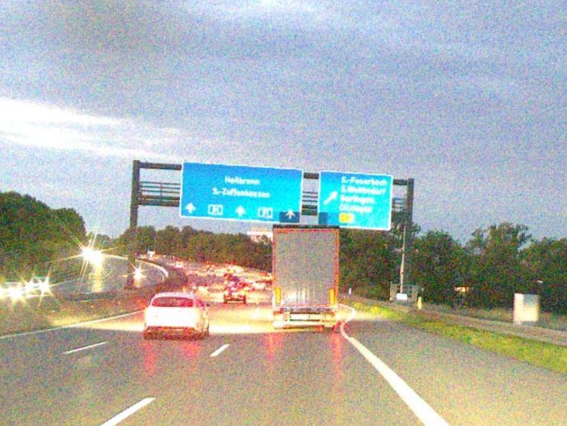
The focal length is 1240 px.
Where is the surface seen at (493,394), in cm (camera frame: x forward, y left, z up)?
(1925, -332, -272)

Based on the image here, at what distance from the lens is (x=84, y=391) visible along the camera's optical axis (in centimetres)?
1932

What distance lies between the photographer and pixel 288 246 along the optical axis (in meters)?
46.1

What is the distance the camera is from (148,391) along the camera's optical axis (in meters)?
19.7

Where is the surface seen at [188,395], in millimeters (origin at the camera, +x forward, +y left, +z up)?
(18854, 1439, -2650)

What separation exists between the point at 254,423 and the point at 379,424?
4.92ft

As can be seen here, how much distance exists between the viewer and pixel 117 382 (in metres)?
21.1

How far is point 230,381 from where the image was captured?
21679mm

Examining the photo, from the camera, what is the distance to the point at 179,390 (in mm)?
19555

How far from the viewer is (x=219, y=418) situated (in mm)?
15418

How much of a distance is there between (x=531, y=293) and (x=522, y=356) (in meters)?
8.41

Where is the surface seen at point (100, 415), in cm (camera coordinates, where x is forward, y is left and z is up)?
(1561, 230, -243)

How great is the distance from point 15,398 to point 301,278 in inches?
1123

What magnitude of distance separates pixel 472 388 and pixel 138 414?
20.6 feet

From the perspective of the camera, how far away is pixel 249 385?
20693 mm

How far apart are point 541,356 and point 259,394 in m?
11.2

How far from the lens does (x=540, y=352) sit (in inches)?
1111
